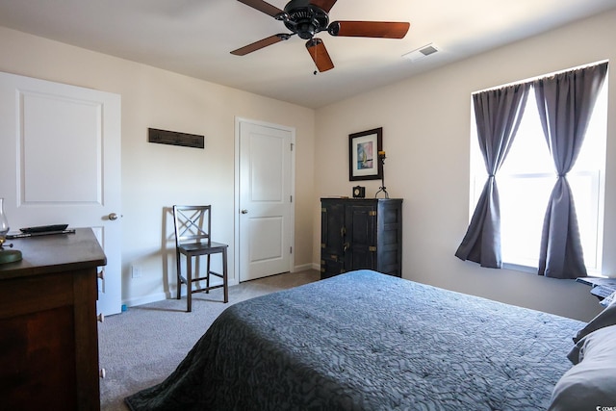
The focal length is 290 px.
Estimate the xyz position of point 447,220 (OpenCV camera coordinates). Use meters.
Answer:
(1.43, 0.16, 3.01)

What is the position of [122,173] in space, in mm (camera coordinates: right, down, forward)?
(-1862, -319, 2934)

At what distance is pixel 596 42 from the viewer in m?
2.12

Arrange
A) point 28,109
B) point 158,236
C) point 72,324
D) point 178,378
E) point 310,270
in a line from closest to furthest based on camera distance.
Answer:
1. point 72,324
2. point 178,378
3. point 28,109
4. point 158,236
5. point 310,270

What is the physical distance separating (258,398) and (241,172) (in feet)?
9.97

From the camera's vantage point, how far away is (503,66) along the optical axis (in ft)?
8.47

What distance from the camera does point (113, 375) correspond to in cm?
186

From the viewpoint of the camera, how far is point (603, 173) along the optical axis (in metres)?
2.12

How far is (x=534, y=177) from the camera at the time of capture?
2.51m

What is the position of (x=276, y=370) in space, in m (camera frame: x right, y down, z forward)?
(-0.11, 0.57, 1.01)

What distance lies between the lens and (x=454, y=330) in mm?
1228

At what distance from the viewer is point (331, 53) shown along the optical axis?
8.97 feet

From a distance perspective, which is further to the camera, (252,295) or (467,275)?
(252,295)

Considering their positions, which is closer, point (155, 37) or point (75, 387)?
point (75, 387)

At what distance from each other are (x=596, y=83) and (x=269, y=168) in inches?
130

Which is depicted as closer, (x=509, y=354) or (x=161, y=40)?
(x=509, y=354)

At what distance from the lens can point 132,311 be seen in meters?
2.87

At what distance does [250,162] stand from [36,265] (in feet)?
9.97

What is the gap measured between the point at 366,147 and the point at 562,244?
2.21 metres

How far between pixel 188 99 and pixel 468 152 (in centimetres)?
304

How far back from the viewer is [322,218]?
3.65 m

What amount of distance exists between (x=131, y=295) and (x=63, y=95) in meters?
1.96

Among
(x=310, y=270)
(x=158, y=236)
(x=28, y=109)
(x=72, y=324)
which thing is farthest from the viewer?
(x=310, y=270)
